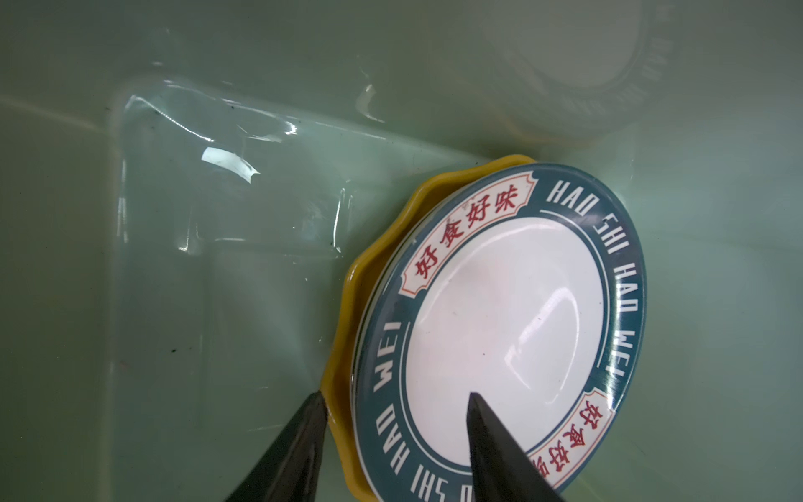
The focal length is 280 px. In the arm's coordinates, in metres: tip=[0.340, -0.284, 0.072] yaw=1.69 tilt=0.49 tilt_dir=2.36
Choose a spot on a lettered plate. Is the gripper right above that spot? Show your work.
Lettered plate: pixel (506, 311)
Going straight down, the gripper lands at: (374, 375)
Error right in the picture ~ 0.076 m
Error up in the picture ~ 0.009 m
Picture right, in the arm's axes = (cos(yaw), sin(yaw)) = (cos(1.69), sin(1.69)) = (-0.119, 0.993)
Picture up, in the arm's axes = (-sin(yaw), cos(yaw)) = (-0.993, -0.119)
Move = error right * picture right + error up * picture up = 0.076 * (-0.119, 0.993) + 0.009 * (-0.993, -0.119) = (-0.018, 0.074) m
Target = tip + move = (0.340, -0.284) + (-0.018, 0.074) = (0.322, -0.210) m
Distance to move = sqrt((-0.018)**2 + 0.074**2) = 0.076 m
Lined up (within 0.02 m)? 0.076 >= 0.02, so no
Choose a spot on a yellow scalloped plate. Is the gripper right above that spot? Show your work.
Yellow scalloped plate: pixel (436, 189)
Going straight down, the gripper lands at: (374, 375)
Error right in the picture ~ 0.033 m
Error up in the picture ~ 0.068 m
Picture right, in the arm's axes = (cos(yaw), sin(yaw)) = (cos(1.69), sin(1.69)) = (-0.119, 0.993)
Picture up, in the arm's axes = (-sin(yaw), cos(yaw)) = (-0.993, -0.119)
Move = error right * picture right + error up * picture up = 0.033 * (-0.119, 0.993) + 0.068 * (-0.993, -0.119) = (-0.071, 0.025) m
Target = tip + move = (0.340, -0.284) + (-0.071, 0.025) = (0.269, -0.259) m
Distance to move = sqrt((-0.071)**2 + 0.025**2) = 0.075 m
Lined up (within 0.02 m)? 0.075 >= 0.02, so no
